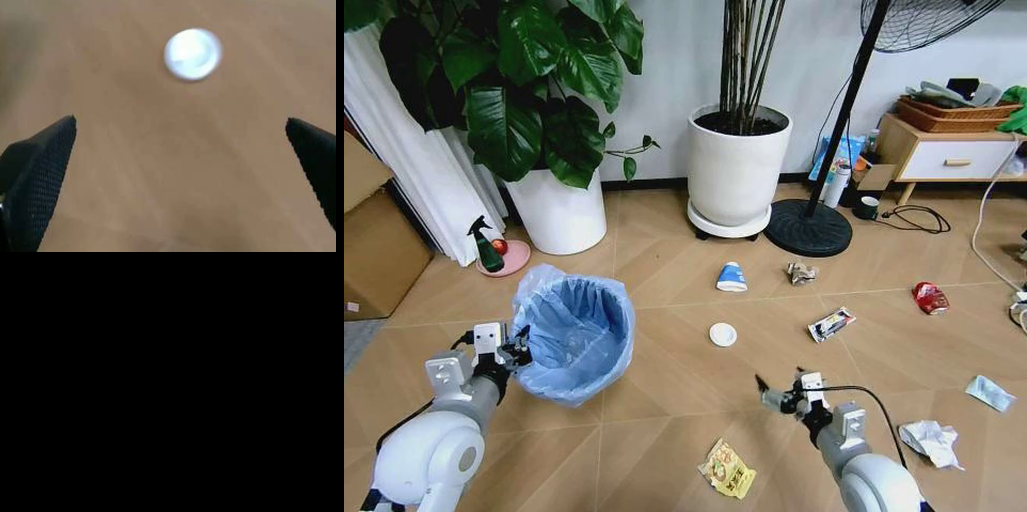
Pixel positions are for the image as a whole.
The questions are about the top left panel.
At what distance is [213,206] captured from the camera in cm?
36.1

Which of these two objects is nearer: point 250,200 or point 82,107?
point 250,200

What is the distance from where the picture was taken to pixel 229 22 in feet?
1.69

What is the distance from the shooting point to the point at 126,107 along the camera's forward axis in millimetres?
450

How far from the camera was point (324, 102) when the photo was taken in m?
0.41

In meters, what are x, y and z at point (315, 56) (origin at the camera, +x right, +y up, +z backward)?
(0.259, 0.092, -0.454)

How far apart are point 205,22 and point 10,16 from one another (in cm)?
49.0

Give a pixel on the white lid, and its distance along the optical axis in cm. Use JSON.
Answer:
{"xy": [193, 53], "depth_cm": 47.4}

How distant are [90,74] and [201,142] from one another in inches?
9.67

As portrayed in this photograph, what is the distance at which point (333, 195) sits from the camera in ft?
0.32

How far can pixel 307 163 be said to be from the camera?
4.37 inches

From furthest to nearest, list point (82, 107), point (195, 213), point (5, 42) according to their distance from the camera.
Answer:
point (5, 42) > point (82, 107) > point (195, 213)

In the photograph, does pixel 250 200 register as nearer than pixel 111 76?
Yes

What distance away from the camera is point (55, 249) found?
357mm

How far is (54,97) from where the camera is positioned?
0.48 m

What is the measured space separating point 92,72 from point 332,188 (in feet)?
1.52

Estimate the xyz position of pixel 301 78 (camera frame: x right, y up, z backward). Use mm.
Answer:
(226, 61, -438)

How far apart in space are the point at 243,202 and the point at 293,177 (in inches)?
3.04
